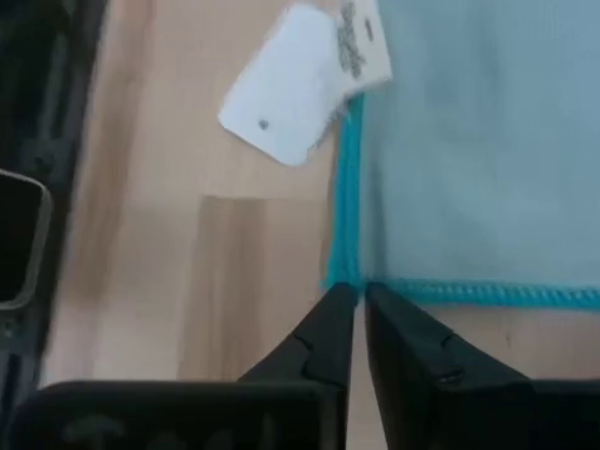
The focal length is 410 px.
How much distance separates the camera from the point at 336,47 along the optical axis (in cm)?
12.6

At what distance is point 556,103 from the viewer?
109mm

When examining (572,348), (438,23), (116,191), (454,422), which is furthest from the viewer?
(116,191)

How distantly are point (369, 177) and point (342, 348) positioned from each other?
61mm

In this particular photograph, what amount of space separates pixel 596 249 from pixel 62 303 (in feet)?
0.540

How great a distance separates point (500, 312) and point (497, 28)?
0.264 feet

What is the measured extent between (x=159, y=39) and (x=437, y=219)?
114 mm

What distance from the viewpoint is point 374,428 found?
108 mm

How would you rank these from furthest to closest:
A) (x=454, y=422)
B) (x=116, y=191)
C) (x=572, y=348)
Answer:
(x=116, y=191) > (x=572, y=348) > (x=454, y=422)

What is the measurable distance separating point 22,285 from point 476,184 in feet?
0.480

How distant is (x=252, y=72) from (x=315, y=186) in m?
0.045

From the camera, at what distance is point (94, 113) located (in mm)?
150

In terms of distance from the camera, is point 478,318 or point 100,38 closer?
point 478,318

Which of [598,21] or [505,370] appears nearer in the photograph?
[505,370]

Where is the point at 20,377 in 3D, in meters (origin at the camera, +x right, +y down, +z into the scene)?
(-0.095, 0.052, 0.141)

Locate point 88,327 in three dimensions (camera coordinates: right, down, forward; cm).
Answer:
(-7.0, 3.4, 13.8)

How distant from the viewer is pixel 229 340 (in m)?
0.123

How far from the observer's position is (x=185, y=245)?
5.19 inches

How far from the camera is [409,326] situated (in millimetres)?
76

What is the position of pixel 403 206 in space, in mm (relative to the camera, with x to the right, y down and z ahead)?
(29, -5, 113)

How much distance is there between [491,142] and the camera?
0.365ft

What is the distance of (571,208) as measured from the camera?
0.105m
